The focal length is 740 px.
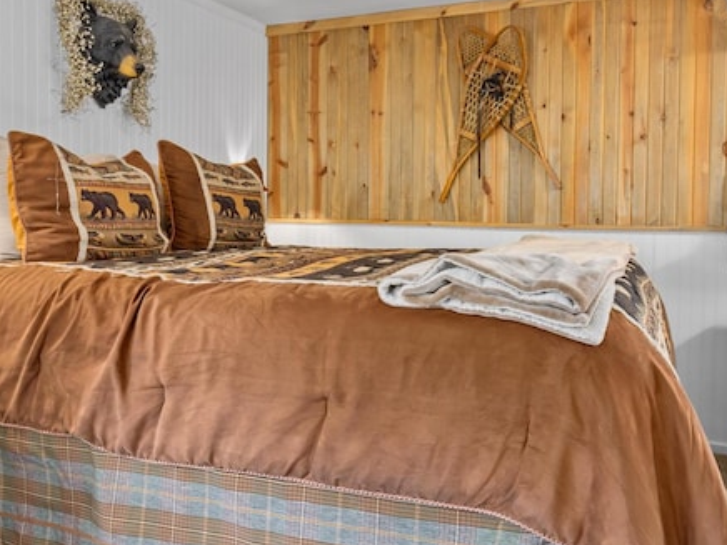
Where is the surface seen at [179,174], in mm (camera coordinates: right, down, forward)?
(-713, -380, 2797)

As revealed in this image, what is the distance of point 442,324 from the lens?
1.42 metres

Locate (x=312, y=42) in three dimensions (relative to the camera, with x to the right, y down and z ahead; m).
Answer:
(-0.30, -1.37, 4.34)

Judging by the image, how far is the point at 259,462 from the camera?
5.02 ft

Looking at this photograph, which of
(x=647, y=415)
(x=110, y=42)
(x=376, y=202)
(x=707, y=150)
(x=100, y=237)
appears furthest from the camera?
(x=376, y=202)

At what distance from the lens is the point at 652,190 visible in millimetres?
3724

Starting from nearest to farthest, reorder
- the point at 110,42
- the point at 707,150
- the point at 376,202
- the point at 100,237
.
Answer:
1. the point at 100,237
2. the point at 110,42
3. the point at 707,150
4. the point at 376,202

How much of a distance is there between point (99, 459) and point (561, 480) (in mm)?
1049

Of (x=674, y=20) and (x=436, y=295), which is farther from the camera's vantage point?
(x=674, y=20)

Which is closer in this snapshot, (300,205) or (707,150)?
(707,150)

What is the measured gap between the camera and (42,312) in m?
1.79

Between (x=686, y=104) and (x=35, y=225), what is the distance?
3.01 metres

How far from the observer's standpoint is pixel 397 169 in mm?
4222

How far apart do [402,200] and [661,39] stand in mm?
1515

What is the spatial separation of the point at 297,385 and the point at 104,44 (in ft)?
7.02

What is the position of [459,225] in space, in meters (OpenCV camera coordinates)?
(0.52, -0.26, 4.09)

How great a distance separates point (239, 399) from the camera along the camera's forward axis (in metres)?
1.54

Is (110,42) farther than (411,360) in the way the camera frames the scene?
Yes

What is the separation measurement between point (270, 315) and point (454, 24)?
294 centimetres

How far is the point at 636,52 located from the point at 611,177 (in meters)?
0.62

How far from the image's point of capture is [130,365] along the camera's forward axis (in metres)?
1.67

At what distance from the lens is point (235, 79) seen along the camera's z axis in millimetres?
4125

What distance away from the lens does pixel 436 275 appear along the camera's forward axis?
1460 millimetres
